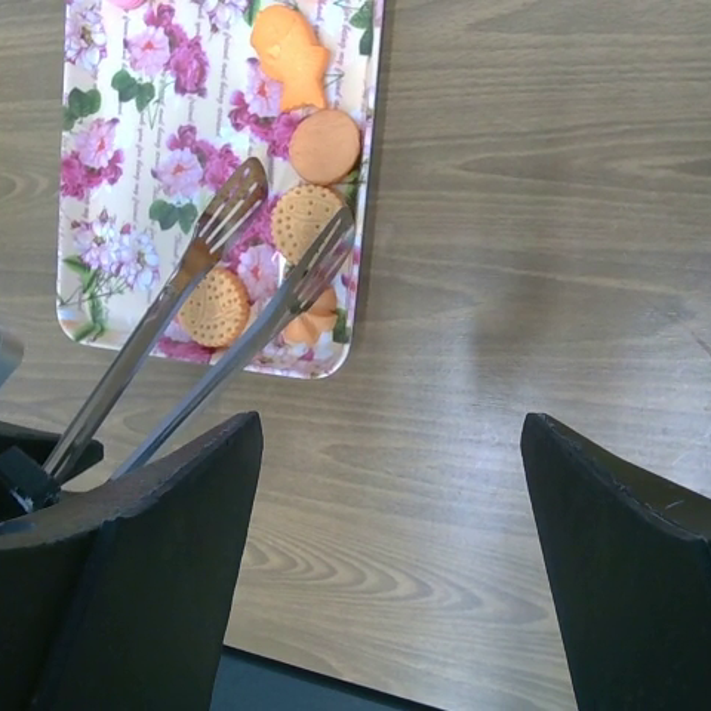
Input: From the camera, how far is the flowered tray? Measure in millimetres. Spell it out.
Output: Three hundred fifty-eight millimetres.
Input: How far should the jaws open to grab the orange dotted cookie at [305, 208]? Measure in millimetres. Spell it out.
Output: Forty-three millimetres.
Input: How far does the camera sit from the orange dotted cookie at [305, 208]? Measure in millimetres. Spell it out.
Output: Three hundred twenty-five millimetres.
